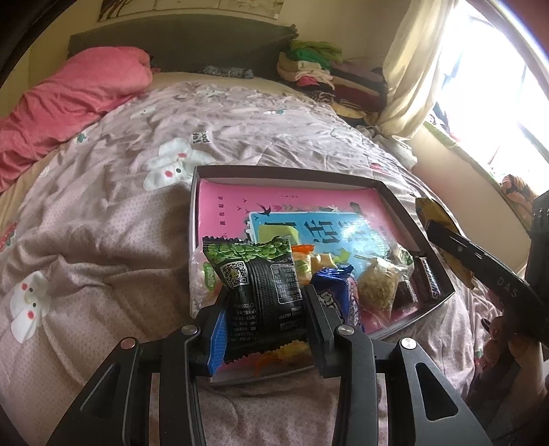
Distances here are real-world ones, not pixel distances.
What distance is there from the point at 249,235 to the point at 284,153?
23.3 cm

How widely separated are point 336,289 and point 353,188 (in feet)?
0.764

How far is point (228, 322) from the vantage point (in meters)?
0.091

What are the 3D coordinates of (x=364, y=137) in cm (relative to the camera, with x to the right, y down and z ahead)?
(37.2, -38.4, 71.6)

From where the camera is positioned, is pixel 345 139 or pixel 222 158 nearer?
pixel 222 158

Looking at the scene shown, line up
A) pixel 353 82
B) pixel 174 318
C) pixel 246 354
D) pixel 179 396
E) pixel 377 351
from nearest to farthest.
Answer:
pixel 179 396
pixel 377 351
pixel 246 354
pixel 174 318
pixel 353 82

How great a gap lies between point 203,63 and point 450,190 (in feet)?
7.351

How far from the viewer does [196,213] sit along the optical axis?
0.214 m

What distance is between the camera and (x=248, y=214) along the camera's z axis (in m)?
0.240

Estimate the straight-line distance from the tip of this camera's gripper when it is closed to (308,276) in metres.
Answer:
0.039

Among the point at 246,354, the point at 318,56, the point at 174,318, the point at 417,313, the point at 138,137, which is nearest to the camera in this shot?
the point at 246,354

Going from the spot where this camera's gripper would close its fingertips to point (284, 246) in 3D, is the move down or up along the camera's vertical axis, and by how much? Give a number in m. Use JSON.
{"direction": "up", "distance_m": 0.029}

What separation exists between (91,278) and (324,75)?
1.840 metres

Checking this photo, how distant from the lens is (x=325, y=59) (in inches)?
49.37

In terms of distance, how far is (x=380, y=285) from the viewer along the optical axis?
0.178 metres

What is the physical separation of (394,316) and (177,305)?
21.0cm

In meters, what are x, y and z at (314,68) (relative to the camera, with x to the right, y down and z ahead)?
(0.351, -1.310, 1.266)

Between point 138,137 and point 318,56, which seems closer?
point 138,137

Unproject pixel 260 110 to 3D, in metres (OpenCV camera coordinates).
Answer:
(-0.029, -0.394, 0.587)

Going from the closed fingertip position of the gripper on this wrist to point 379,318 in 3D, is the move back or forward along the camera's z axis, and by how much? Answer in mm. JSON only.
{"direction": "forward", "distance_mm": 45}

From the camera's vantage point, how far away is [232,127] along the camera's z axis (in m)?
0.425

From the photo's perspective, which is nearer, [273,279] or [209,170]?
[273,279]

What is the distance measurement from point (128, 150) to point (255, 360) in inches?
13.94

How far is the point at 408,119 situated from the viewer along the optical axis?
1.243 meters

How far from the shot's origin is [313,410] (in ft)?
0.390

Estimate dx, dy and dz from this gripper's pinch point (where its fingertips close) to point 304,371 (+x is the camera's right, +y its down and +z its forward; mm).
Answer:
(26, 67, 3)

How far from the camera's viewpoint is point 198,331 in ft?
0.250
